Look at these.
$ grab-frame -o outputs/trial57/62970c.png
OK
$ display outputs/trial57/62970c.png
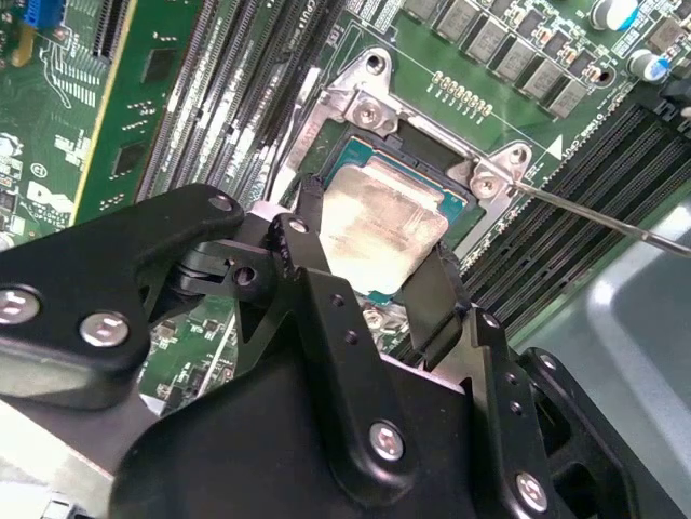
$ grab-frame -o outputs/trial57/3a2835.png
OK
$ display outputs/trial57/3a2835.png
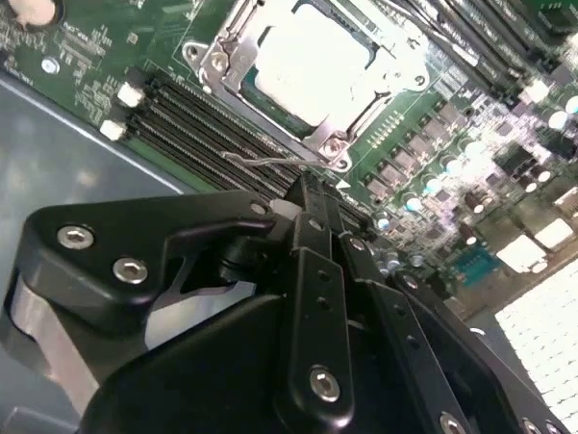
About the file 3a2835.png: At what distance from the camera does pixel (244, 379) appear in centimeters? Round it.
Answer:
around 6 cm
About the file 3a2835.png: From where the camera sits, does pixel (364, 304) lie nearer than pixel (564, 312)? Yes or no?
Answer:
yes
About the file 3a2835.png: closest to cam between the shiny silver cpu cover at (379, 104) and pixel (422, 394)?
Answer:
pixel (422, 394)
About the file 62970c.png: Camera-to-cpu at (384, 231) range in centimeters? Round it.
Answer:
around 15 cm
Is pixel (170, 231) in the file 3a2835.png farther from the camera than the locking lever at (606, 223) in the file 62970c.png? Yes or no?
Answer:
no
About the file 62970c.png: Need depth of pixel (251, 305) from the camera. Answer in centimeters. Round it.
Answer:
around 11 cm
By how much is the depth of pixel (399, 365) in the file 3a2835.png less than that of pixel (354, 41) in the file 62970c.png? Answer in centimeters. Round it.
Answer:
5 cm
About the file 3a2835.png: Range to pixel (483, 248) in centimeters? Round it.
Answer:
around 23 cm
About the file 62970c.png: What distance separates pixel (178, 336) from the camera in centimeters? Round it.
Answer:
around 19 cm
